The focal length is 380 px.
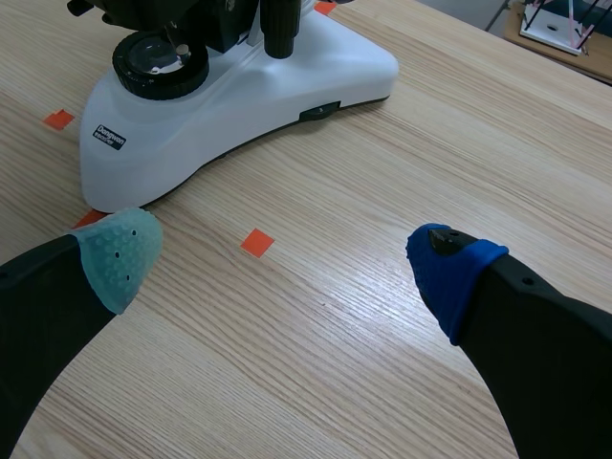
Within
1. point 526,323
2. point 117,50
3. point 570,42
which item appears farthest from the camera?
point 570,42

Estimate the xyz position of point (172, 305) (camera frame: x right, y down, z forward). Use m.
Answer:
(-0.100, 0.056, 0.268)

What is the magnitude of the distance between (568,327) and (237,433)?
0.23 meters

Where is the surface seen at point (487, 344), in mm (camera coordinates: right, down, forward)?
(43, 29, 90)

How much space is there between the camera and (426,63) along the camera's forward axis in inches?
16.73

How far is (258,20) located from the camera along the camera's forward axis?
28.7 centimetres

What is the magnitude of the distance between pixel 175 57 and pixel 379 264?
0.21 m

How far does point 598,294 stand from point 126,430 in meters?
0.37

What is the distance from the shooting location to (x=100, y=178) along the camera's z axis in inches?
10.43

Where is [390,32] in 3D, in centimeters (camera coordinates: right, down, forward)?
(9.4, -23.2, 44.3)

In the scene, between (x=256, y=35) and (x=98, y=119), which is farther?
(x=256, y=35)

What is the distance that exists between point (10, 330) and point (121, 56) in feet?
0.79

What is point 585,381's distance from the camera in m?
0.06

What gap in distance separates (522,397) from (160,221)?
278mm

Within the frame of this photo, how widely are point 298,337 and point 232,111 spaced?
0.18 metres

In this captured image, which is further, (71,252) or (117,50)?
(117,50)

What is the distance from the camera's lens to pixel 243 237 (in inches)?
11.80

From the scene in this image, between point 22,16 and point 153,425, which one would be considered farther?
point 22,16

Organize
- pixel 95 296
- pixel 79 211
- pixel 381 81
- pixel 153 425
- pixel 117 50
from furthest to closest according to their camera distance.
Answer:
pixel 381 81 > pixel 79 211 > pixel 117 50 > pixel 153 425 > pixel 95 296

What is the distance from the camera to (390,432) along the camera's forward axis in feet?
0.81

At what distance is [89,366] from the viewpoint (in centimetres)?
24.4

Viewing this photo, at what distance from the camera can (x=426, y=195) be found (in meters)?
0.34

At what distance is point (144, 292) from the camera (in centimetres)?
27.0
